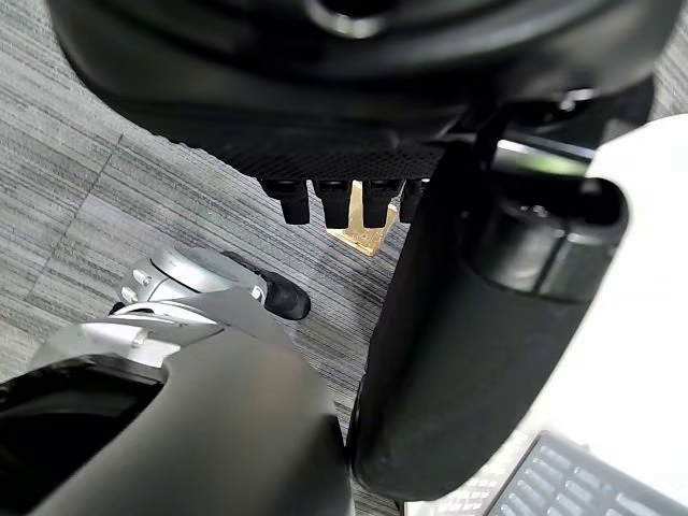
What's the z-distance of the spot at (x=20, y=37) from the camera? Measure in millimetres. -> 516 millimetres
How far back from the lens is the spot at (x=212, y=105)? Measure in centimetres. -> 5.2 centimetres
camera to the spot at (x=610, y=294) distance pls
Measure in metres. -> 0.370 metres
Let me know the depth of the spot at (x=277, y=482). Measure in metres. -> 0.072 metres
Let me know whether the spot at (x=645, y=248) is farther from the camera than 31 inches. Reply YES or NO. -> NO
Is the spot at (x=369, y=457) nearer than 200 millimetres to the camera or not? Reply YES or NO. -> YES
